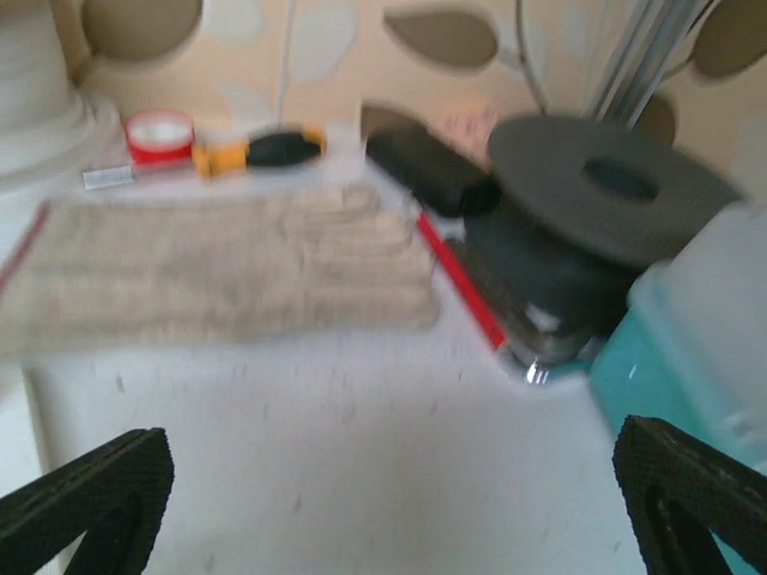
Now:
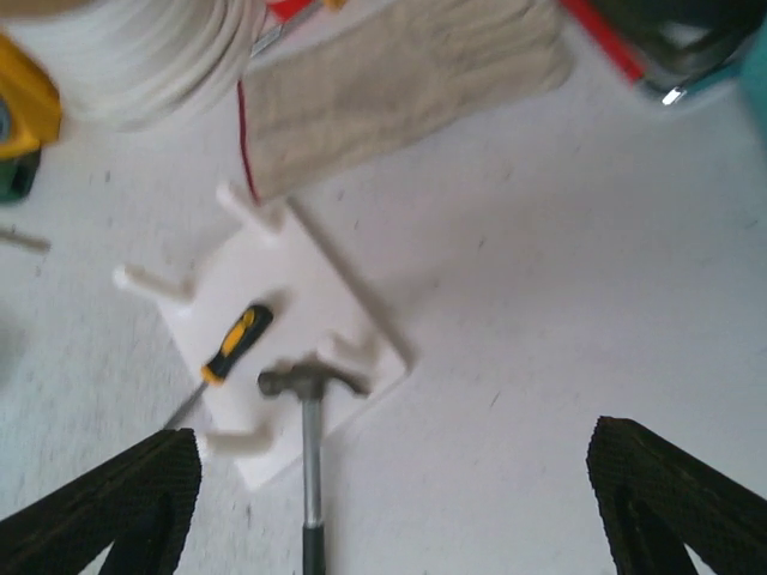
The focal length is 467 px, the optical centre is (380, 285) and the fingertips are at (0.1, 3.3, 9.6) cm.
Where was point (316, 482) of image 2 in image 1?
out of view
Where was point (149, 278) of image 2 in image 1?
out of view
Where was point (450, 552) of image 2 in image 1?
out of view
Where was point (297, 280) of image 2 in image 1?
out of view
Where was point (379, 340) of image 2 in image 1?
out of view
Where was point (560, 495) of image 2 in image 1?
out of view
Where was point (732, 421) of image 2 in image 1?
out of view
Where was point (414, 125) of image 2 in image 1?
[252, 321]
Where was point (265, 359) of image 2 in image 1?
out of view
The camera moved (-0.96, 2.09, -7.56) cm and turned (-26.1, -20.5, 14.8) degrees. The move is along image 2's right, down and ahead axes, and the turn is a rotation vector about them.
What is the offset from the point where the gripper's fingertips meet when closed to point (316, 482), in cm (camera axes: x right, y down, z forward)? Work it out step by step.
In image 1: out of view, so can't triangulate
Depth ≈ 26.4 cm
Right of the camera = (x − centre x) × depth ÷ focal length = (316 − 380) × 26.4 ÷ 467 = -3.6 cm
Down from the camera = (y − centre y) × depth ÷ focal length = (482 − 285) × 26.4 ÷ 467 = 11.1 cm
From the fingertips = (right, down, depth) − fingertips = (-3.6, 11.1, 26.4) − (0.1, 3.3, 9.6) = (-3.7, 7.8, 16.8) cm
Would the fingertips close on that exact spot? no
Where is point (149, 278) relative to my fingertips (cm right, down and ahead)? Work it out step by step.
In image 1: out of view, so can't triangulate
Depth ≈ 29.3 cm
Right of the camera = (x − centre x) × depth ÷ focal length = (149 − 380) × 29.3 ÷ 467 = -14.5 cm
Down from the camera = (y − centre y) × depth ÷ focal length = (278 − 285) × 29.3 ÷ 467 = -0.4 cm
From the fingertips = (right, down, depth) − fingertips = (-14.5, -0.4, 29.3) − (0.1, 3.3, 9.6) = (-14.6, -3.7, 19.7) cm
Would the fingertips close on that exact spot? no
